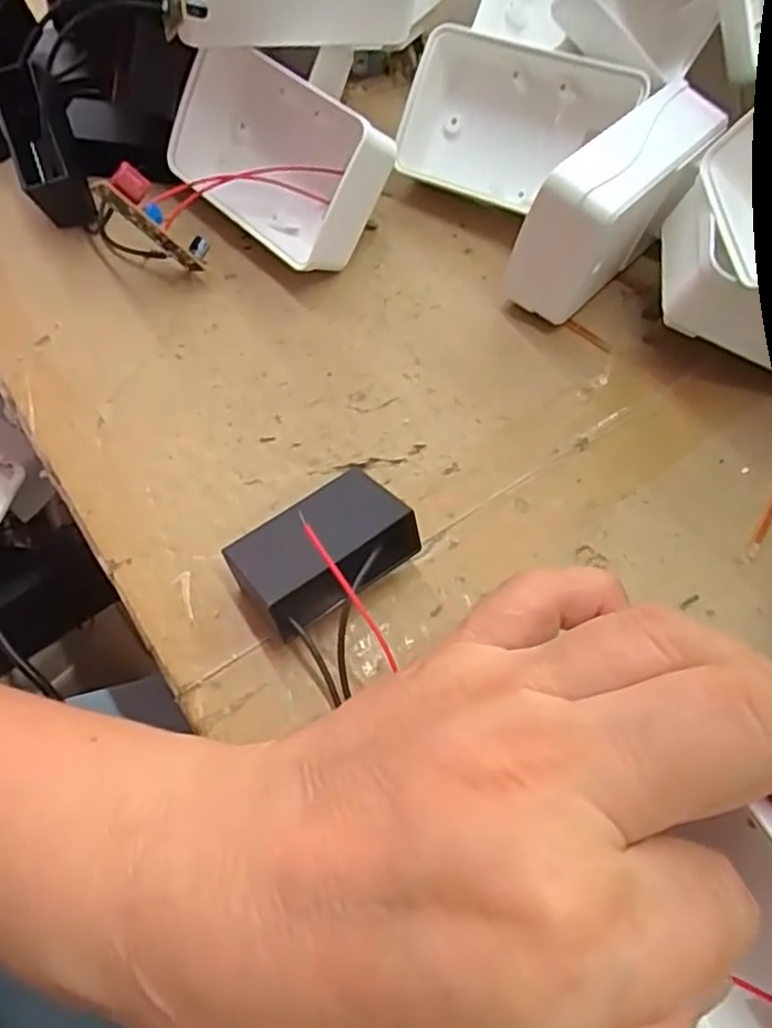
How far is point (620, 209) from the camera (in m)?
0.238
